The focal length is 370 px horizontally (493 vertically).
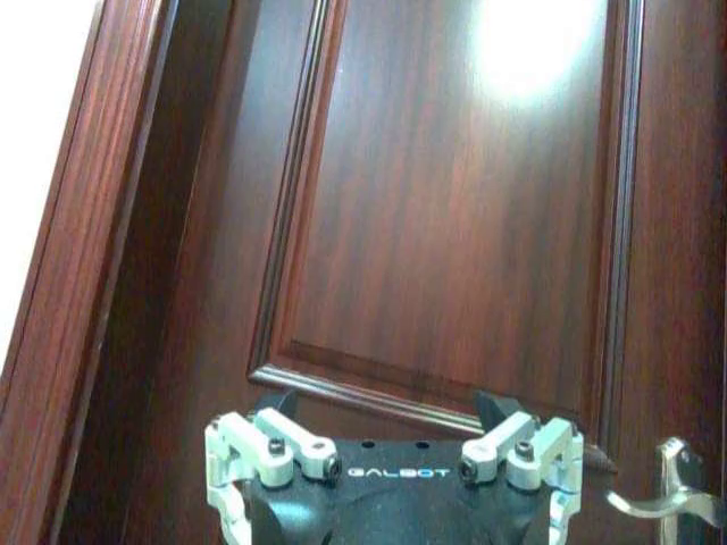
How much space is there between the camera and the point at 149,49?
1.182ft

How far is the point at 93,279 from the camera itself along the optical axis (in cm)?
32.8

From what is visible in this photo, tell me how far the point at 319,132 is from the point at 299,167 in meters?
0.043

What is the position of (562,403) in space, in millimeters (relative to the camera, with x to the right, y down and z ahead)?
(218, 106, 404)

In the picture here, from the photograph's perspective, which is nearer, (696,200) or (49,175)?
(49,175)

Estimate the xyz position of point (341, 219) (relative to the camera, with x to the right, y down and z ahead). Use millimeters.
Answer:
(-29, -51, 444)

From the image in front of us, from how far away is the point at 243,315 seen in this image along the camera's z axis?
1.393 ft

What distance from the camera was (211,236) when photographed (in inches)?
16.76

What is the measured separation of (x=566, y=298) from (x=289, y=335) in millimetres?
320

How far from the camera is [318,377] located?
0.418 m

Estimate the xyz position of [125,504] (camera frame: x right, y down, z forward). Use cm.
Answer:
(-24.1, 17.2, 36.9)

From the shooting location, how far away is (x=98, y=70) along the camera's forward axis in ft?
1.222

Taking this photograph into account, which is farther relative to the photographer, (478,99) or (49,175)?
(478,99)

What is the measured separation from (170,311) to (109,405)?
89 mm

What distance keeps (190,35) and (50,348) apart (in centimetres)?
26.3

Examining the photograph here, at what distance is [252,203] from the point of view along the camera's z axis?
1.441ft

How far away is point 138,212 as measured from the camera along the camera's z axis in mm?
348

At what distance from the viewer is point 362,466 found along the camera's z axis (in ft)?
0.399

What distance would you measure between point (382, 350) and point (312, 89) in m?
0.258
